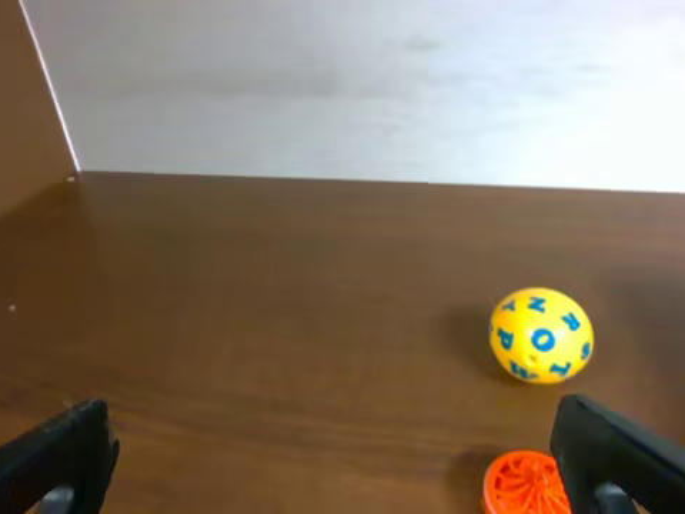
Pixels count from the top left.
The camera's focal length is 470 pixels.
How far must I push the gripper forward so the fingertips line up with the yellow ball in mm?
167
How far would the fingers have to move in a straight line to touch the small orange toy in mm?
189
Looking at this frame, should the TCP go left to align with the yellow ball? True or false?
false
